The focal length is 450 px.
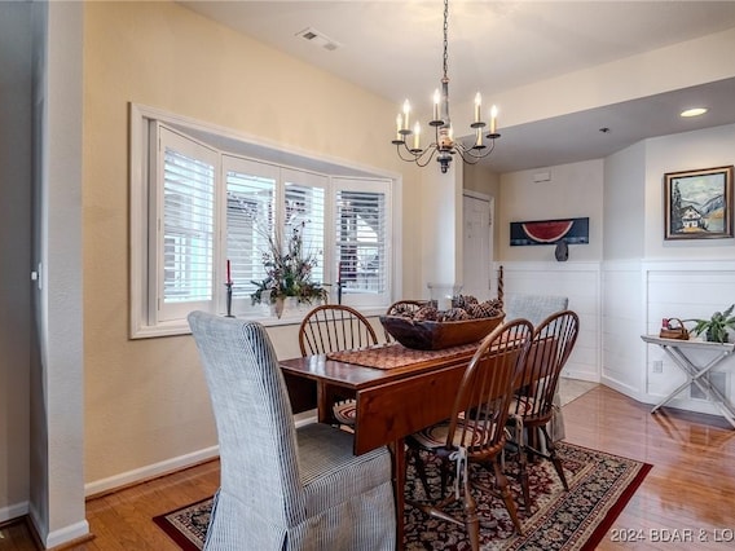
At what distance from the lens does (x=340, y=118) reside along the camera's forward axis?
369cm

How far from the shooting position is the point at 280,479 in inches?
56.5

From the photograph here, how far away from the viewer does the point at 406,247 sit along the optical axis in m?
4.27

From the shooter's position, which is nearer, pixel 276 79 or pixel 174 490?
pixel 174 490

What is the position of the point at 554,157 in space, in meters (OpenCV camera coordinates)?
(2.02, -1.28, 4.80)

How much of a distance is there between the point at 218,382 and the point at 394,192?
293 cm

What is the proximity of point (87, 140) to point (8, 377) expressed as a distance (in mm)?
1201

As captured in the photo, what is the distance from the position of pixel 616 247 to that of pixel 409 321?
3522 mm

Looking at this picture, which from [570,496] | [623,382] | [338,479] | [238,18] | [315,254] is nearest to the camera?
[338,479]

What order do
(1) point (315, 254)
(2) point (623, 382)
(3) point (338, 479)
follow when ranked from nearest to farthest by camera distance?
(3) point (338, 479) → (1) point (315, 254) → (2) point (623, 382)

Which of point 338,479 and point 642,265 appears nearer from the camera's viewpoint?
point 338,479

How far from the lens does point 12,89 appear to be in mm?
2194

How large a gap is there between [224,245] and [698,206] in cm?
390

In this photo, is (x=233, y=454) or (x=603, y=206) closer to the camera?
(x=233, y=454)

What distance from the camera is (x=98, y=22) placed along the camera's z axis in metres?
2.36

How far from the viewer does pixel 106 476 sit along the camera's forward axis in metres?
2.41

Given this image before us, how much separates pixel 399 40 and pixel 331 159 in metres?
1.00

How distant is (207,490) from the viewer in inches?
98.0

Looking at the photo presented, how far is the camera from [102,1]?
2.38m

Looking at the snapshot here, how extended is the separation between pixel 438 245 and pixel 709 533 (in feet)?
9.46

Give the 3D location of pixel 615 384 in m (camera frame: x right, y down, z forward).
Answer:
(2.54, 1.12, 4.55)

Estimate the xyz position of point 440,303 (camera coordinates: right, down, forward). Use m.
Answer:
(0.69, 0.26, 4.25)

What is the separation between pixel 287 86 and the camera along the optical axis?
3302mm
